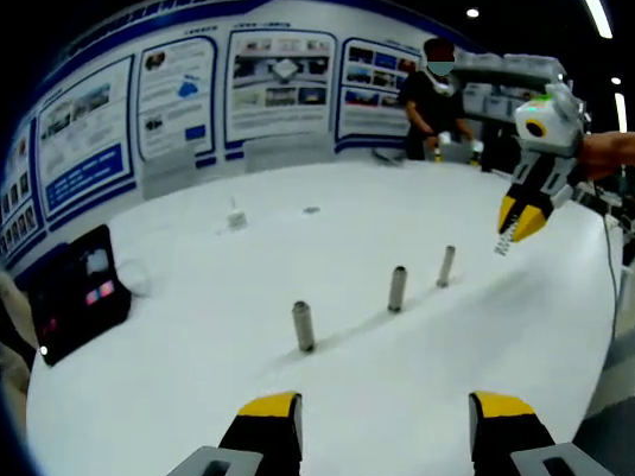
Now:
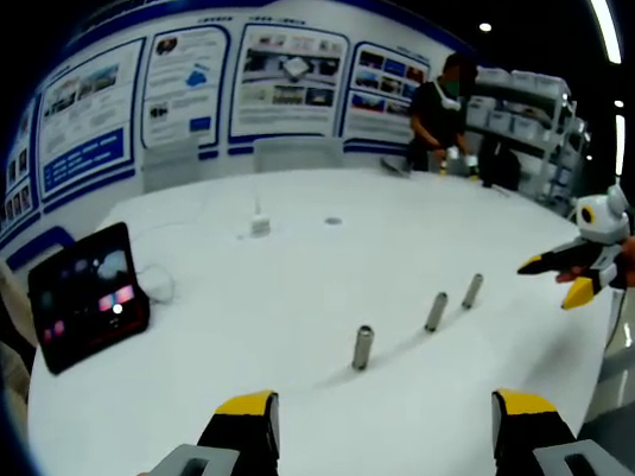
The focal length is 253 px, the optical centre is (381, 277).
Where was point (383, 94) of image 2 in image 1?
[377, 88]
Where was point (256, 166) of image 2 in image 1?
[247, 168]
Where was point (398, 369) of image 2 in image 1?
[350, 352]
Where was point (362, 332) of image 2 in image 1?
[298, 310]
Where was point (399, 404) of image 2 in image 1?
[344, 390]
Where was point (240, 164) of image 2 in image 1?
[236, 168]
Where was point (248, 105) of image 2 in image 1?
[241, 110]
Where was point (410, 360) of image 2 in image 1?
[365, 342]
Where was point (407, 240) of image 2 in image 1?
[386, 223]
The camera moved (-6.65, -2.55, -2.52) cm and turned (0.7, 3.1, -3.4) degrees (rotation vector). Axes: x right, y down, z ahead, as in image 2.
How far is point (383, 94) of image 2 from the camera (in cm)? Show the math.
In image 1: (377, 88)
Lens distortion: too large to triangulate
Depth ≈ 202.4 cm
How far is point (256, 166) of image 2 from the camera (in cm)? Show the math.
In image 1: (247, 168)
Lens distortion: too large to triangulate
Depth ≈ 88.6 cm
